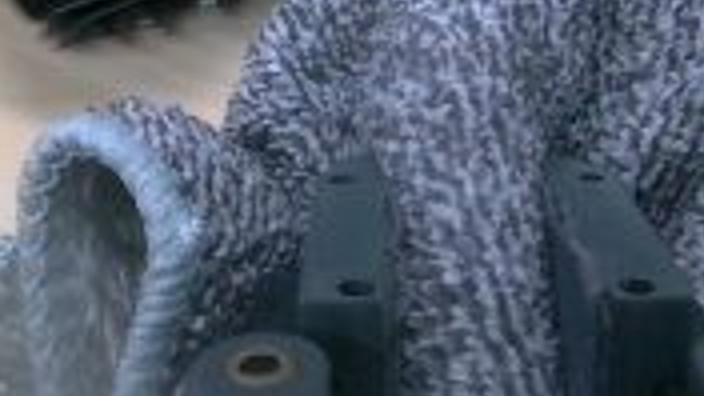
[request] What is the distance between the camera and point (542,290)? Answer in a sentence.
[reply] Measured from the camera, point (542,290) is 8.2 centimeters away.
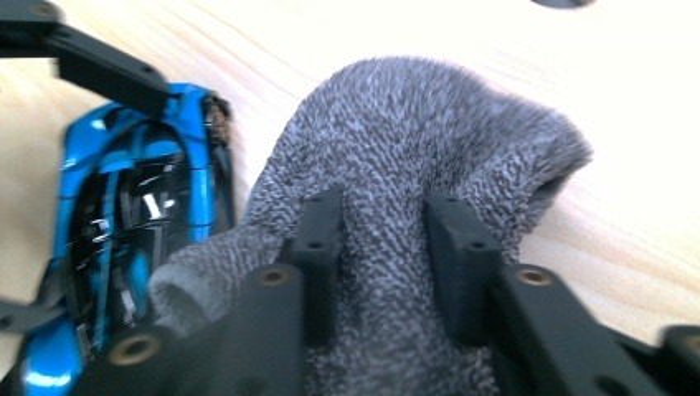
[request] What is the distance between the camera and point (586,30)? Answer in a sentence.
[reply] Measured from the camera, point (586,30) is 19.6 centimeters away.
